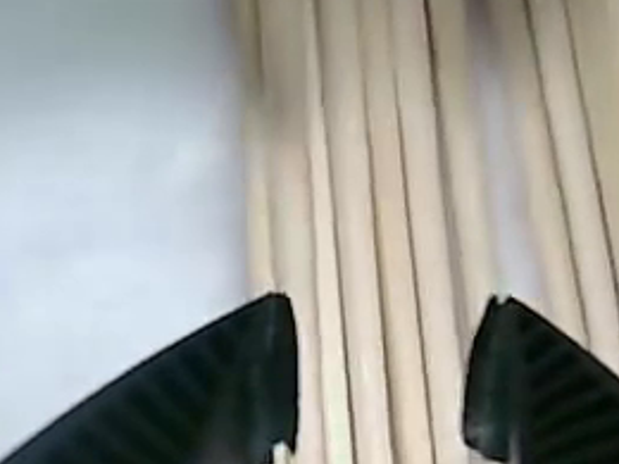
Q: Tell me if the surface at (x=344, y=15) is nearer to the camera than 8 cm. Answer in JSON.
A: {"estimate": false}
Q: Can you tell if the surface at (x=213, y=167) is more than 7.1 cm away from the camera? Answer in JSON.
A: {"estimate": true}
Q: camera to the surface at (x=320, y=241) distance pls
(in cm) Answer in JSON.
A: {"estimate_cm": 16.6}
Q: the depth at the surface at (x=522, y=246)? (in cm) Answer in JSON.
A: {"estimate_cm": 17.2}
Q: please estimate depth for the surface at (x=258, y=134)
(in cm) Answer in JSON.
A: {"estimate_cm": 15.9}
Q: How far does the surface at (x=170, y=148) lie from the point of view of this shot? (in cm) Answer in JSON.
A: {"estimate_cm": 15.8}
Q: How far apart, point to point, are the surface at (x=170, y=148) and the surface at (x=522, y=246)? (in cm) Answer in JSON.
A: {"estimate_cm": 5.8}
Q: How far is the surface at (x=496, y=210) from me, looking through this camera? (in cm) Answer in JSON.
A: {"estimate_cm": 16.9}
